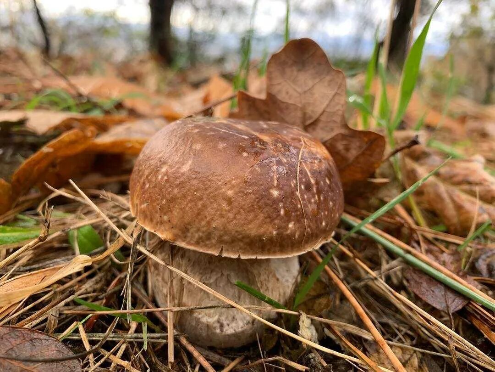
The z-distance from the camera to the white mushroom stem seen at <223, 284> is 0.17 meters.
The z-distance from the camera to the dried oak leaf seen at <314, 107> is 0.20 meters.
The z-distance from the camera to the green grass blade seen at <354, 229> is 0.17 meters.
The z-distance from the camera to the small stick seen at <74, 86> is 0.34 meters.
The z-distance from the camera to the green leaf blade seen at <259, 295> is 0.15 meters.
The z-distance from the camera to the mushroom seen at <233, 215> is 0.14 meters.
